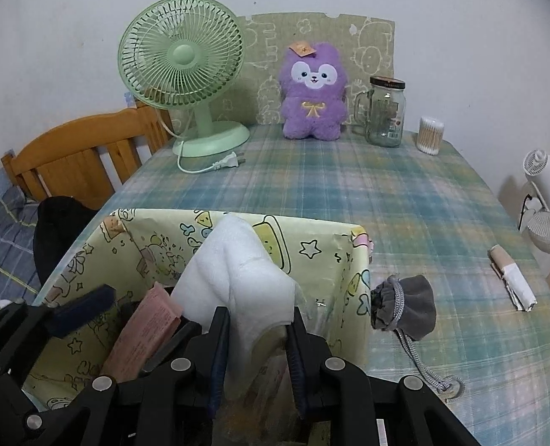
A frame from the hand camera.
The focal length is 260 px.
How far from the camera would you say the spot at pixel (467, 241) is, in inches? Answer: The depth is 10.5in.
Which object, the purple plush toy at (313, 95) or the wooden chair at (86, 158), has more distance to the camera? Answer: That would be the wooden chair.
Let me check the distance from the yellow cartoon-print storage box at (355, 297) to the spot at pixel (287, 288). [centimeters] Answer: I'd say 3.9cm.
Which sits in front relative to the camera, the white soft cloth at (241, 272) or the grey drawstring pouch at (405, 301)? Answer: It looks like the white soft cloth is nearer.
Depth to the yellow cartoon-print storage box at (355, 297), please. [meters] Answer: The depth is 0.118m.
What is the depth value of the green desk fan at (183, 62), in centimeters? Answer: That's 33.1cm.
